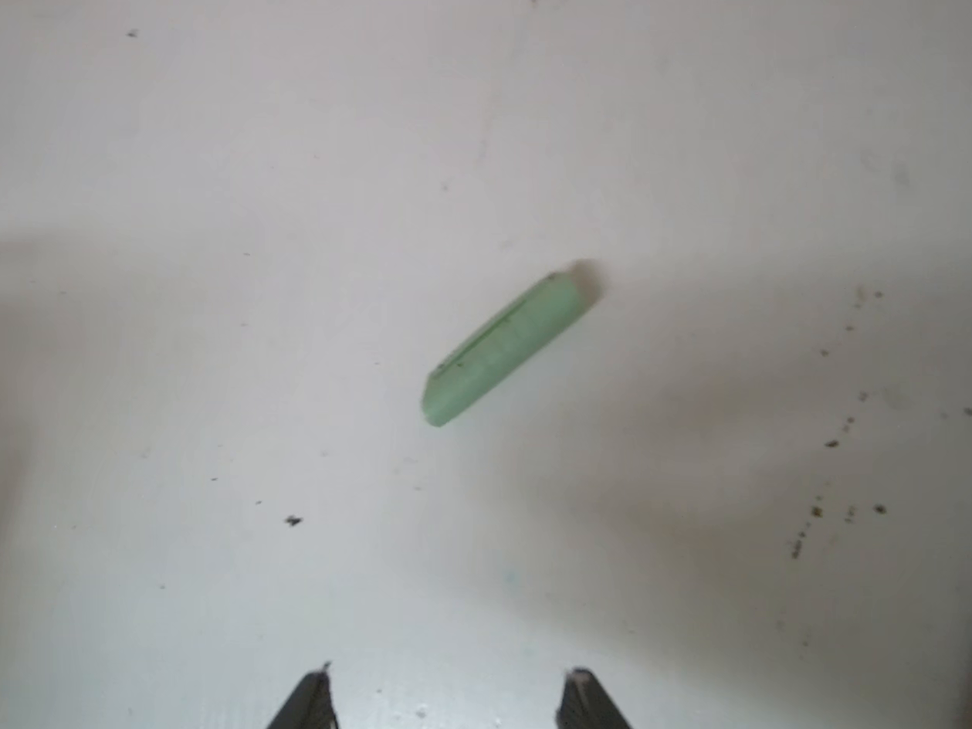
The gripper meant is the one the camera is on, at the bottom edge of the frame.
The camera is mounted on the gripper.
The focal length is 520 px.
Determine whether the pale green tubular cap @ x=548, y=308 is positioned to the right of the gripper in the frame. yes
On the wrist camera, does the arm need to shift up or down to be pointed dead at the pale green tubular cap? up
How far away from the viewer does the pale green tubular cap sit, in inches? Round it. 6 inches
